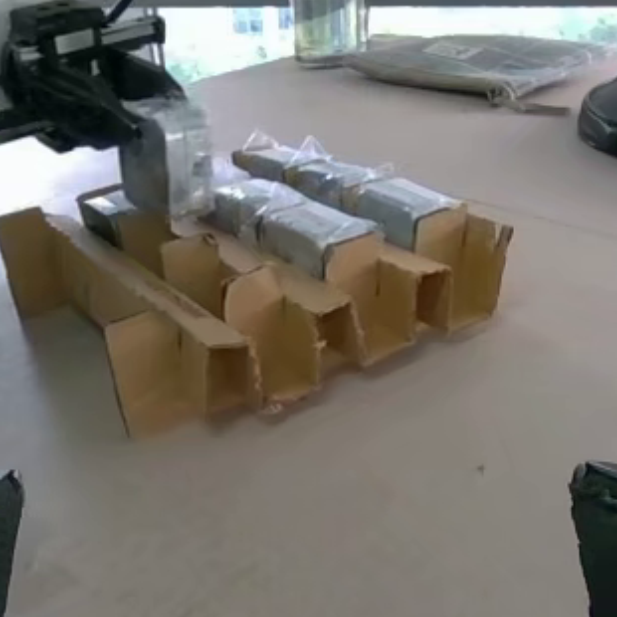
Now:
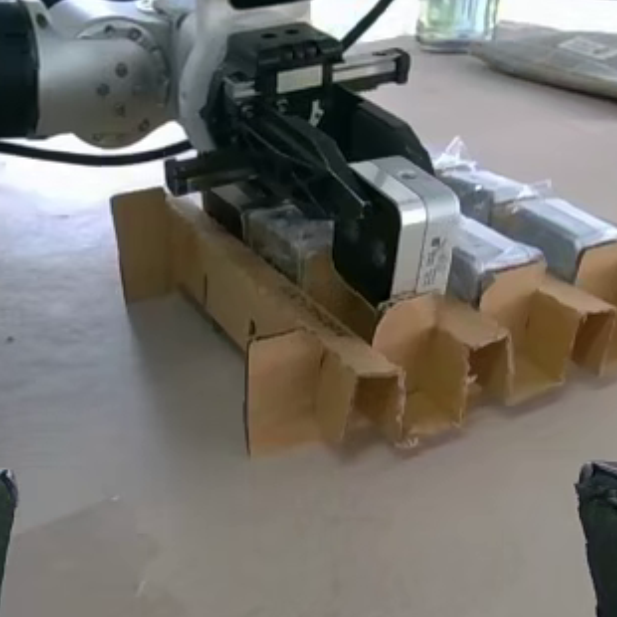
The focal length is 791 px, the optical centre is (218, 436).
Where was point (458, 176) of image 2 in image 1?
[313, 168]
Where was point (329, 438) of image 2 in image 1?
[200, 414]
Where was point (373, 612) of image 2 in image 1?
[242, 558]
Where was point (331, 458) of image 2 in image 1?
[205, 433]
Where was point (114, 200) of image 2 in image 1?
out of view
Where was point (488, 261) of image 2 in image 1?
[329, 236]
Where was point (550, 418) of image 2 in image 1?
[409, 375]
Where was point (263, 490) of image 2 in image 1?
[144, 468]
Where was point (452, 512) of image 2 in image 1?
[317, 465]
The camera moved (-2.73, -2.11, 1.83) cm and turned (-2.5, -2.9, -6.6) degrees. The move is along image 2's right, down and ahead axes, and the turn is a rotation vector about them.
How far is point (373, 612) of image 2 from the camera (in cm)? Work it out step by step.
Match in image 1: (242, 558)
Lens distortion: small
Without the rotation = (242, 558) rotated by (2.5, 2.9, 6.6) degrees = (270, 527)
Shift in x = 270 − 373 = -103 px
Pixels from centre = 270 − 218 = 52 px
Depth = (focal length × move right − pixels from centre × move ahead) ÷ shift = (791 × (-2.73) − 52 × 1.83) ÷ (-103) = (-2159.43 − 95.16) ÷ (-103) = -2254.59 ÷ (-103) = 21.9 cm
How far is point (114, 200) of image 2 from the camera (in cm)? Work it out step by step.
Match in image 1: out of view, so can't triangulate
Depth by eye ≈ 36.2 cm
